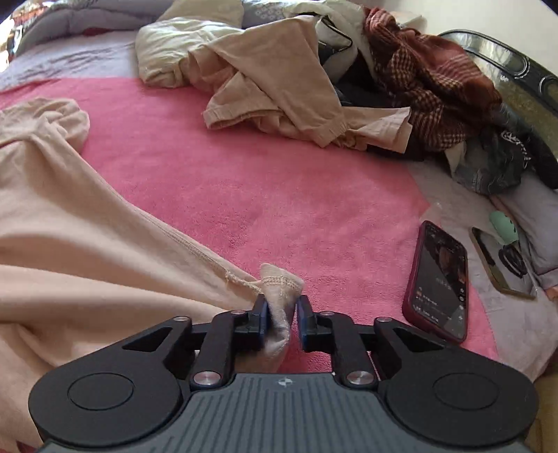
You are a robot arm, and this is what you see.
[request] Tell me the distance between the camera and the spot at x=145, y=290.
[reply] It's 0.130 m away.
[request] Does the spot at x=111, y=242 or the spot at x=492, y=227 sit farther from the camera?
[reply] The spot at x=492, y=227 is further away.
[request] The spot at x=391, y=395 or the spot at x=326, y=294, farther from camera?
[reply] The farther one is the spot at x=326, y=294.
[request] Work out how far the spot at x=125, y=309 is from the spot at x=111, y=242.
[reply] About 0.049 m, straight-line.
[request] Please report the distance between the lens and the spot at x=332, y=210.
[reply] Close to 0.271 m.
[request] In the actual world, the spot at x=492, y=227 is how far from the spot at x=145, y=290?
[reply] It comes to 0.585 m.
